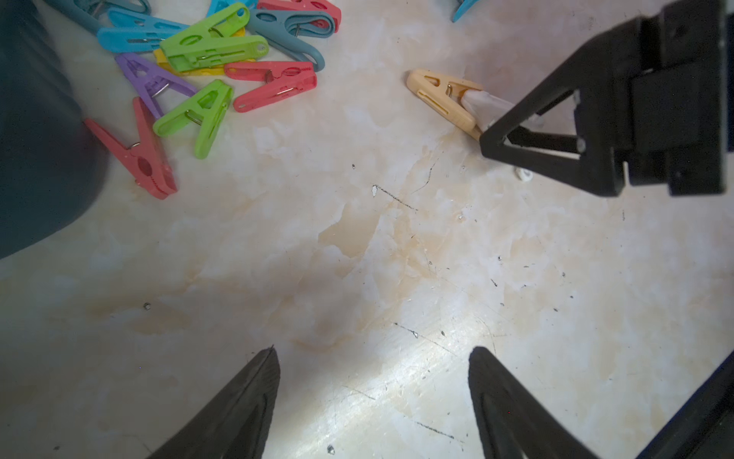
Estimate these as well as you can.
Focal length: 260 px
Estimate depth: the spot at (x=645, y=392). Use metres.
0.195
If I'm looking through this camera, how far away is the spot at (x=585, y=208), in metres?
0.215
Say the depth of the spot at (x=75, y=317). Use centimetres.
13.2
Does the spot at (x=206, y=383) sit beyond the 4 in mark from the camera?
Yep.
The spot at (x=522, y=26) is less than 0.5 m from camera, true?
Yep.
